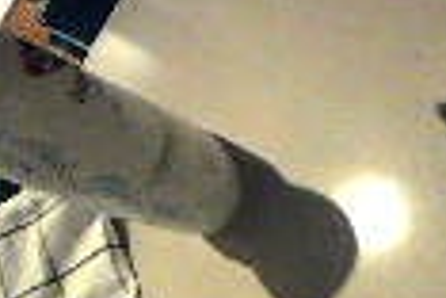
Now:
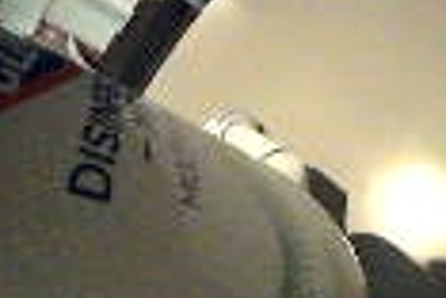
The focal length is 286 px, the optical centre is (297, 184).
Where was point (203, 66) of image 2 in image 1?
hidden
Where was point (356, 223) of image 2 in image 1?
hidden
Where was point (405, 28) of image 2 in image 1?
[167, 36]
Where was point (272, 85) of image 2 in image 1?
hidden
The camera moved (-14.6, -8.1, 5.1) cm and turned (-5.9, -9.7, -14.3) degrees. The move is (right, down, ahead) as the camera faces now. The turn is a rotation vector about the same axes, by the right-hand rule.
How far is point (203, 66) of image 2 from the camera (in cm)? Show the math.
In image 1: hidden, so can't triangulate
Estimated depth ~ 44.5 cm
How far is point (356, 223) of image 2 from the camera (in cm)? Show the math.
In image 1: hidden, so can't triangulate
Estimated depth ~ 20.2 cm
